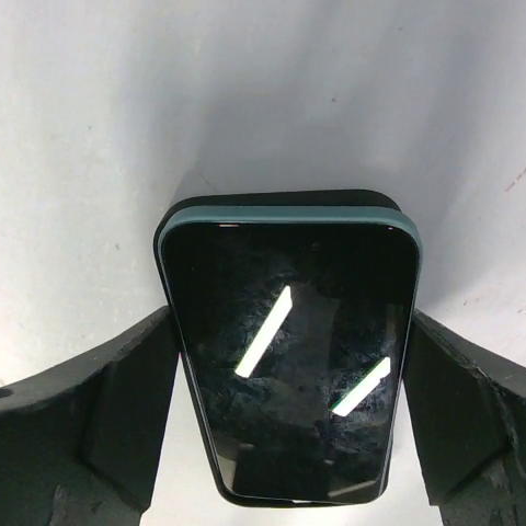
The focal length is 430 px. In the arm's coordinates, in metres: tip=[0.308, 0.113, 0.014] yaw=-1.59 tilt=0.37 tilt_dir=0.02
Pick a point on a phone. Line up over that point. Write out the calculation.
Phone: pixel (292, 296)
Where the gripper would land: (289, 314)
Gap right in the image ≈ 0.002 m
Gap up in the image ≈ 0.019 m
Image right, in the arm's axes = (cos(yaw), sin(yaw)) = (cos(-1.59), sin(-1.59)) = (-0.019, -1.000)
Image up, in the arm's axes = (-sin(yaw), cos(yaw)) = (1.000, -0.019)
Move = gap right * image right + gap up * image up = 0.002 * (-0.019, -1.000) + 0.019 * (1.000, -0.019) = (0.019, -0.002) m
Goal = tip + move = (0.308, 0.113) + (0.019, -0.002) = (0.327, 0.111) m
Distance to move = sqrt(0.019^2 + (-0.002)^2) = 0.019 m
Lined up before moving (within 0.02 m)? 0.019 < 0.02, so yes
